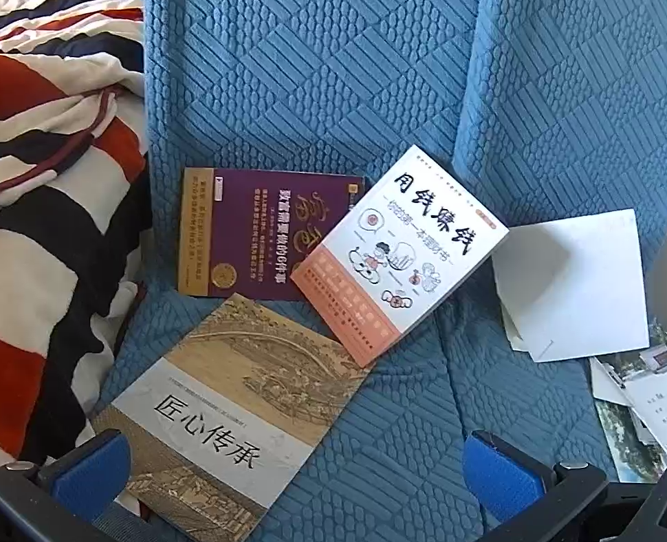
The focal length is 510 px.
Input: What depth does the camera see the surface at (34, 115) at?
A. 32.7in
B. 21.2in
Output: B. 21.2in
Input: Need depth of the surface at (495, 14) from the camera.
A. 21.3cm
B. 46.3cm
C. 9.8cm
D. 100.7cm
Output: B. 46.3cm
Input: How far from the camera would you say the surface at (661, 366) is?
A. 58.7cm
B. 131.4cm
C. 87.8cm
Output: A. 58.7cm
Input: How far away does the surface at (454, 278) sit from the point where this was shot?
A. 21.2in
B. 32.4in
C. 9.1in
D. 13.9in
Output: A. 21.2in
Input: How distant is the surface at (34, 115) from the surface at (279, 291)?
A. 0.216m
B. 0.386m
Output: B. 0.386m
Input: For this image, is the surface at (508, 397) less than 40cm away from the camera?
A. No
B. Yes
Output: A. No
